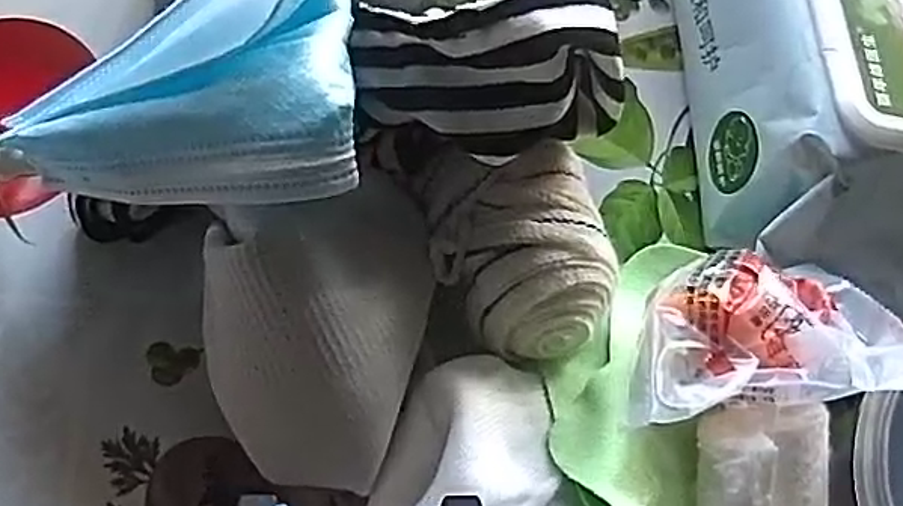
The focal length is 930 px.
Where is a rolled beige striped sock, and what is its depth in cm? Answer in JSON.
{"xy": [531, 244], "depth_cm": 20.8}
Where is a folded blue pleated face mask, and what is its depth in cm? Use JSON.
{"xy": [204, 101], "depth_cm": 18.5}
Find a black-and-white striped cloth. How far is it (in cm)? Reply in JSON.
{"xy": [490, 65], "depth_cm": 18.3}
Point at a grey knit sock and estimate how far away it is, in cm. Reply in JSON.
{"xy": [302, 335], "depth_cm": 20.2}
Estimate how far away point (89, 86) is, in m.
0.196
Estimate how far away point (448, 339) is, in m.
0.224
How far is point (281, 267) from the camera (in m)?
0.198
